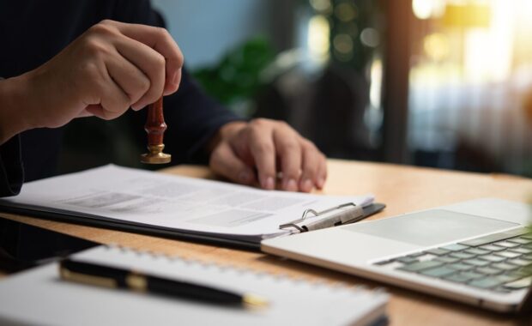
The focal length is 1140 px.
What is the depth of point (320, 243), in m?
0.831
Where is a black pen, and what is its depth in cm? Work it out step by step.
Position in the image: (150, 283)
Edge pixels: (59, 268), (267, 304)
Apparent span = sqrt((267 - 59)**2 + (304 - 268)**2) = 211 px
Real span ~ 12.6 cm
Depth = focal length * real span / apparent span = 1140 * 12.6 / 211 = 68.1 cm
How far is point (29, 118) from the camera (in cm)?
92.0
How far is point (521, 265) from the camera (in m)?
0.783
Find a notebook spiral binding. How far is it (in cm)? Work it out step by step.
Position in the image: (249, 272)
Edge pixels: (105, 246), (385, 292)
Apparent span = sqrt((385 - 105)**2 + (292 - 246)**2) = 284 px
Real span ~ 19.1 cm
Depth = focal length * real span / apparent span = 1140 * 19.1 / 284 = 76.7 cm
